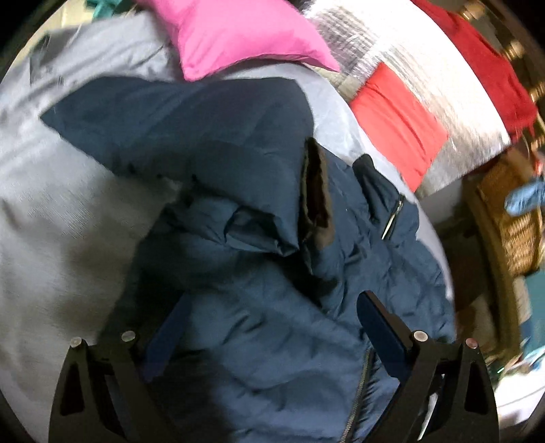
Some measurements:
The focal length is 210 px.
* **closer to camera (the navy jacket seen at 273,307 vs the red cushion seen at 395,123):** The navy jacket
